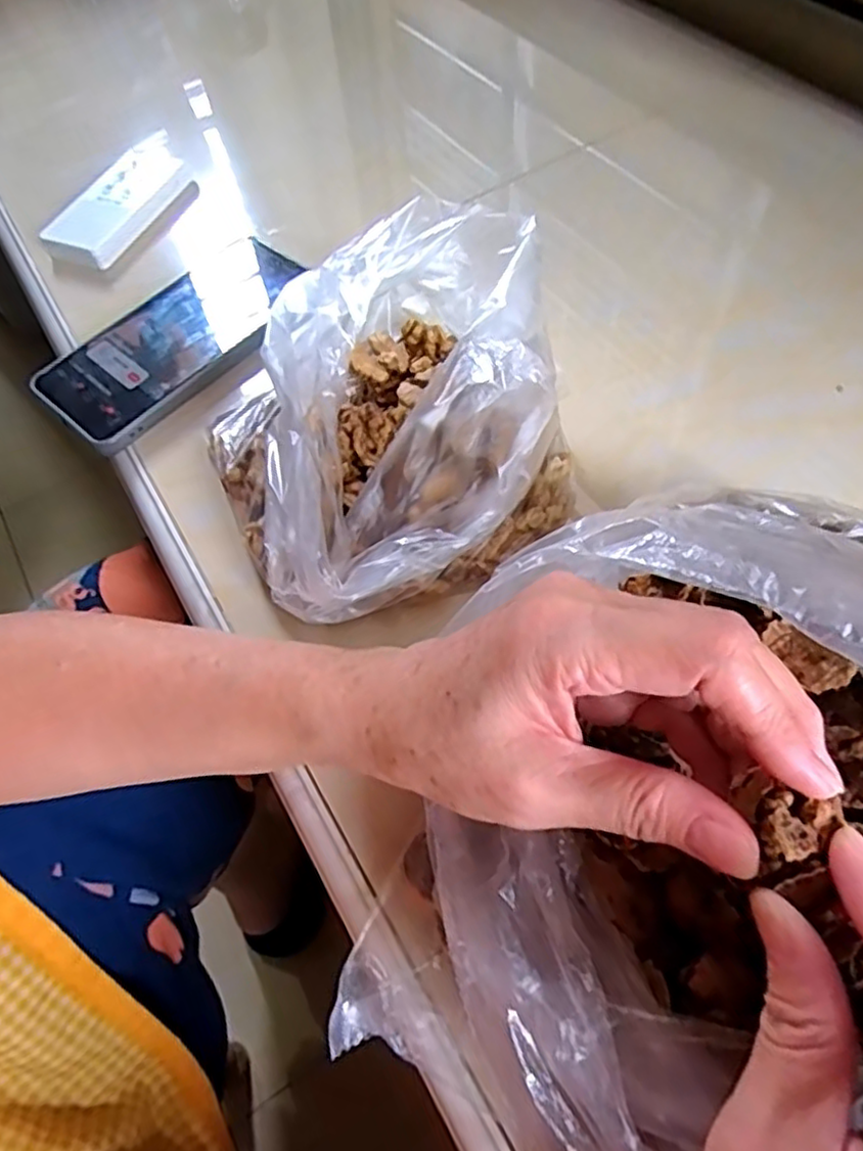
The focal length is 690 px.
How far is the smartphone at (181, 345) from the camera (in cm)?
39.1
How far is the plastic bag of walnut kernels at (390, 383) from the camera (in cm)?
30.4
